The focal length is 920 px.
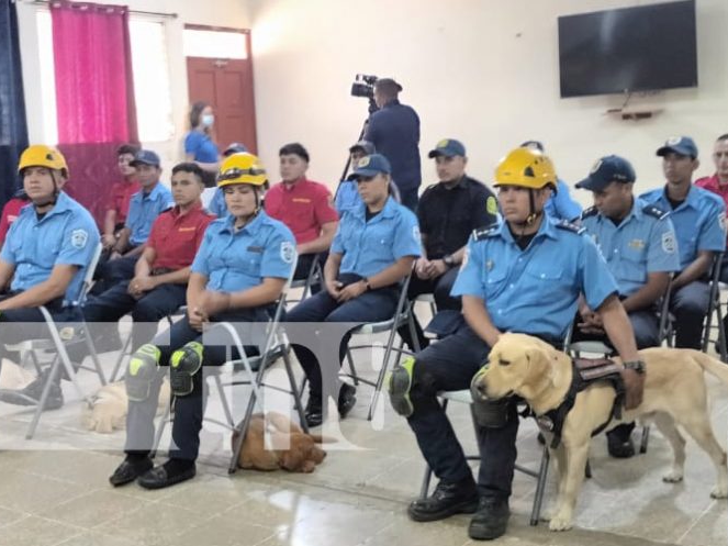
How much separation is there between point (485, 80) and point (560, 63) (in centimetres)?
79

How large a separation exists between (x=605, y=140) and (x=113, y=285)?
455 cm

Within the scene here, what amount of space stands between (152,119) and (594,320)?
6671 mm

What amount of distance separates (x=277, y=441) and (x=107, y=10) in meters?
6.08

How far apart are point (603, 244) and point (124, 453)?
214 cm

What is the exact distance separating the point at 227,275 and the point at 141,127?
566cm

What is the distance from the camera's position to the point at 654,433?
3774 millimetres

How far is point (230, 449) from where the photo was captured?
3821mm

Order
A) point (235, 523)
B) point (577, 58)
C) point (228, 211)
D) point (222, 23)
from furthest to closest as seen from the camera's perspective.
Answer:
point (222, 23) > point (577, 58) > point (228, 211) > point (235, 523)

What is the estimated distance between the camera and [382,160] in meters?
4.30

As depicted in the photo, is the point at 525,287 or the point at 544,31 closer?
the point at 525,287

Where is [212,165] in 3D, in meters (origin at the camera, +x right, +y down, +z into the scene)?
(-1.19, -0.84, 7.23)

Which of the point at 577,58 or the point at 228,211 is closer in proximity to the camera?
the point at 228,211

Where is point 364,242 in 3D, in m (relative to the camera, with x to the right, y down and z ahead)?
(0.00, -0.14, 4.30)

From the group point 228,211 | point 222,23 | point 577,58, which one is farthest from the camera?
point 222,23

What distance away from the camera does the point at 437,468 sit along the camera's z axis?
3004 mm

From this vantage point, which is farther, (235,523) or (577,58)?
(577,58)

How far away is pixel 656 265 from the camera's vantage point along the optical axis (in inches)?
144

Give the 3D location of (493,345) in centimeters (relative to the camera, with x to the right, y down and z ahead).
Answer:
(42, 24, 299)

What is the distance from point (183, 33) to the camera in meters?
9.28

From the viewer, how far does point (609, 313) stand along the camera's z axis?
298cm

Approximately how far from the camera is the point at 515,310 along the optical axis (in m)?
3.08

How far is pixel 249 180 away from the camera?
3.74 meters
